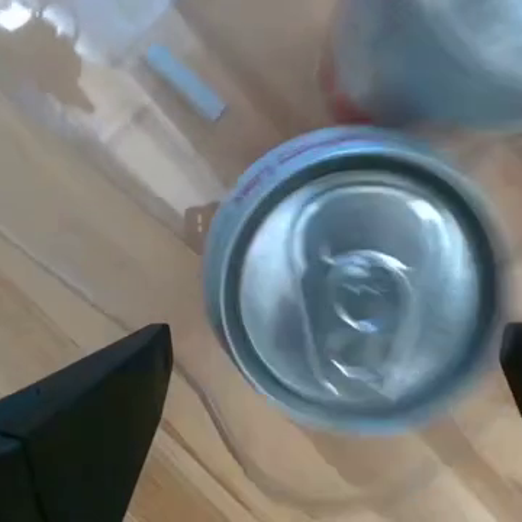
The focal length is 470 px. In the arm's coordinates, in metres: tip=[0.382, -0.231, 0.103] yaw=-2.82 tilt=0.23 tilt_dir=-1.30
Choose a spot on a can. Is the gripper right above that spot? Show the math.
Can: at (360, 283)
Spot straight below the gripper: (344, 342)
Gap right in the picture ~ 0.001 m
Gap up in the picture ~ 0.018 m
Picture right, in the arm's axes = (cos(yaw), sin(yaw)) = (cos(-2.82), sin(-2.82)) = (-0.949, -0.316)
Picture up, in the arm's axes = (-sin(yaw), cos(yaw)) = (0.316, -0.949)
Move = gap right * picture right + gap up * picture up = 0.001 * (-0.949, -0.316) + 0.018 * (0.316, -0.949) = (0.005, -0.017) m
Target = tip + move = (0.382, -0.231) + (0.005, -0.017) = (0.387, -0.248) m
Distance to move = sqrt(0.005**2 + (-0.017)**2) = 0.018 m
Lined up (within 0.02 m)? 0.018 < 0.02, so yes
